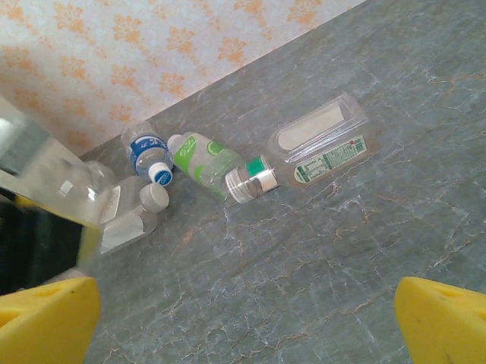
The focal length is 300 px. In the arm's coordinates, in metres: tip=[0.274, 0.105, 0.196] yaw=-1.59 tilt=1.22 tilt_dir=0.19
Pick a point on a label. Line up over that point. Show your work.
Label: at (313, 168)
Where the gripper would land: below the picture
Error right in the picture: about -0.006 m
Error up in the picture: about 0.172 m
Picture right, in the arm's axes = (cos(yaw), sin(yaw)) = (cos(-1.59), sin(-1.59)) = (-0.019, -1.000)
Picture up, in the arm's axes = (-sin(yaw), cos(yaw)) = (1.000, -0.019)
Move = error right * picture right + error up * picture up = -0.006 * (-0.019, -1.000) + 0.172 * (1.000, -0.019) = (0.172, 0.003) m
Goal = tip + move = (0.274, 0.105) + (0.172, 0.003) = (0.446, 0.108) m
Distance to move = sqrt(0.172^2 + 0.003^2) = 0.172 m
Lined up to begin with (within 0.02 m)? 0.172 >= 0.02, so no
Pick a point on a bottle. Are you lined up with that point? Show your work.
Bottle: at (149, 157)
Where the gripper would land: below the picture
Error right in the picture: about -0.235 m
Error up in the picture: about 0.279 m
Picture right, in the arm's axes = (cos(yaw), sin(yaw)) = (cos(-1.59), sin(-1.59)) = (-0.019, -1.000)
Picture up, in the arm's axes = (-sin(yaw), cos(yaw)) = (1.000, -0.019)
Move = error right * picture right + error up * picture up = -0.235 * (-0.019, -1.000) + 0.279 * (1.000, -0.019) = (0.283, 0.230) m
Goal = tip + move = (0.274, 0.105) + (0.283, 0.230) = (0.557, 0.335) m
Distance to move = sqrt(0.283^2 + 0.230^2) = 0.365 m
Lined up (within 0.02 m)? 0.365 >= 0.02, so no
